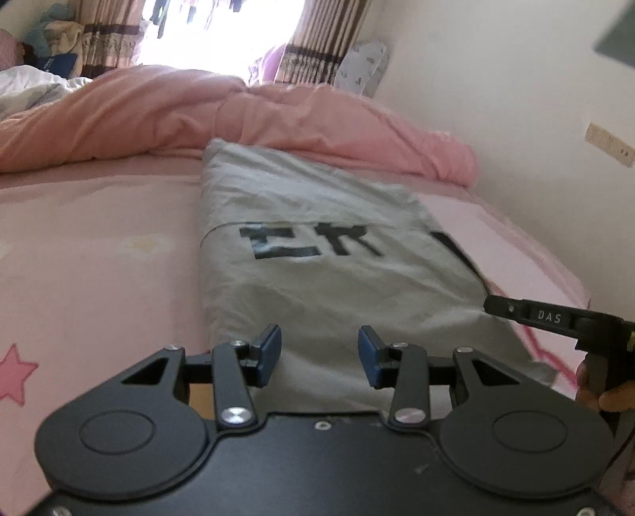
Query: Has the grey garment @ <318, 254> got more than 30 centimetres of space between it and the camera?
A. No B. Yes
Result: A
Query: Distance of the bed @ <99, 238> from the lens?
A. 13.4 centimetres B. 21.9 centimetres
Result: B
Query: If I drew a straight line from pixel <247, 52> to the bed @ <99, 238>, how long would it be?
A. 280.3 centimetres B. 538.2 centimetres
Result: A
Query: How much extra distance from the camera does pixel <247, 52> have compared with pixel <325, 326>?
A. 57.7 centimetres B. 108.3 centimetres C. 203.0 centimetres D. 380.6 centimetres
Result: C
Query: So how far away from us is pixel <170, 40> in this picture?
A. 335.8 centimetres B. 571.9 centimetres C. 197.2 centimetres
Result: C
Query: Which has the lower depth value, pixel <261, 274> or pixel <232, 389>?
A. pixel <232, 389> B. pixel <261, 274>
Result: A
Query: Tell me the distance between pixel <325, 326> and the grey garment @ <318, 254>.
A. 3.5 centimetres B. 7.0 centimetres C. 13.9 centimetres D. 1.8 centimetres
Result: B
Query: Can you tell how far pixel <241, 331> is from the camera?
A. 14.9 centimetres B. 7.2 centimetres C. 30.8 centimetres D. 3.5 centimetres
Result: A
